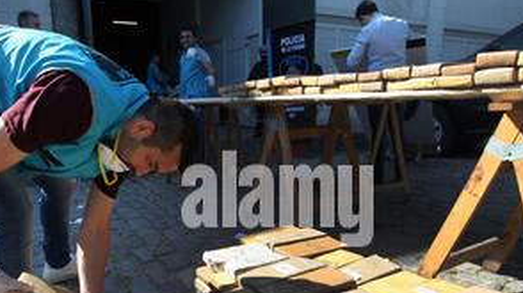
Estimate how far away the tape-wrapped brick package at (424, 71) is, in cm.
245.2
